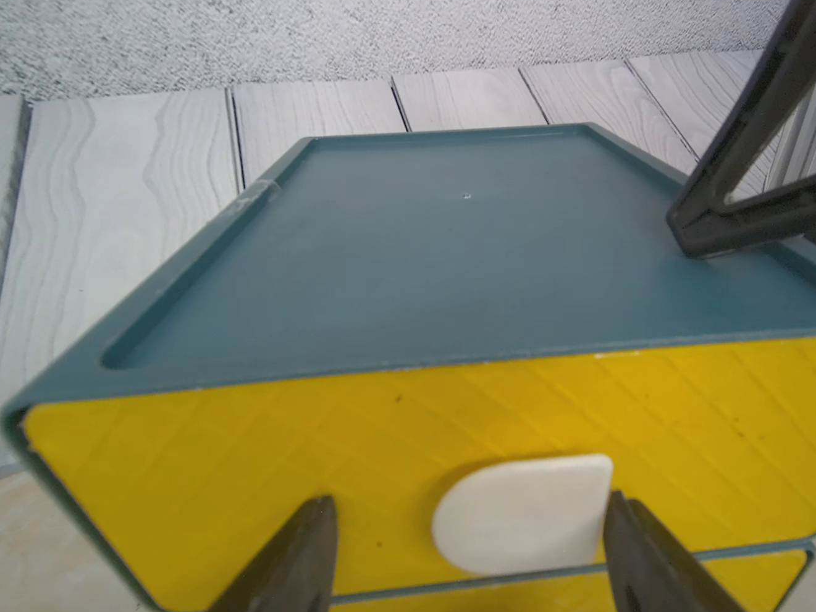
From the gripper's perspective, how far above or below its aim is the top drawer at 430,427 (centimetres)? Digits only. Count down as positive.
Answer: -2.5
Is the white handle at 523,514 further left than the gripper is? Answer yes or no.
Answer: No
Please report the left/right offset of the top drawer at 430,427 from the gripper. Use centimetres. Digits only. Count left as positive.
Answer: +0.6
